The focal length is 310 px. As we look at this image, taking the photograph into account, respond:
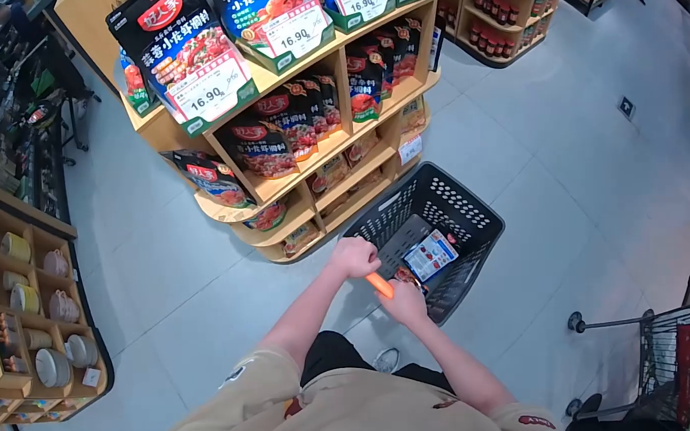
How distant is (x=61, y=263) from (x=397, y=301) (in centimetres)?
230.7

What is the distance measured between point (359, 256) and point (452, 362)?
268 millimetres

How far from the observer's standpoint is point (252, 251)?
1529 mm

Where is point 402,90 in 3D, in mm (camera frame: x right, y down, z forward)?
(208, -436, 1014)

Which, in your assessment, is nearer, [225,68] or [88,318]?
[225,68]

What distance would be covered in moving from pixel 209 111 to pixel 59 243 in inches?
84.79

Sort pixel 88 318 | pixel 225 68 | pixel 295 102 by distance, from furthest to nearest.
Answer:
pixel 88 318 > pixel 295 102 > pixel 225 68

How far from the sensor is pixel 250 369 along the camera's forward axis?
0.31 meters

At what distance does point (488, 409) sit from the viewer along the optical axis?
33.4cm

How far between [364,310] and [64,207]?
2736 millimetres

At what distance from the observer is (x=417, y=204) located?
4.662ft

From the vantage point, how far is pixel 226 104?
0.54 metres

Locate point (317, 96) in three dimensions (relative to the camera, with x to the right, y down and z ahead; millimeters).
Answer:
(-71, -315, 775)

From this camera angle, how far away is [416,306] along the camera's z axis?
1.797 ft

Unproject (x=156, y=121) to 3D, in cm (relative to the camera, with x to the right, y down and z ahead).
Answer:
(-44.9, -22.5, 61.8)

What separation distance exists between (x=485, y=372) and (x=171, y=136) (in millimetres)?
826

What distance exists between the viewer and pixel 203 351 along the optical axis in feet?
4.45

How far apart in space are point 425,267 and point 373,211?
20.22 inches

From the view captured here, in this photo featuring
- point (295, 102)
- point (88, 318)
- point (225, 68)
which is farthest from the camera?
point (88, 318)

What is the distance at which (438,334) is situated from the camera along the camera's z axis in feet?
1.58

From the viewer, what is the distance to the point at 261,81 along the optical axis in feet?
1.90
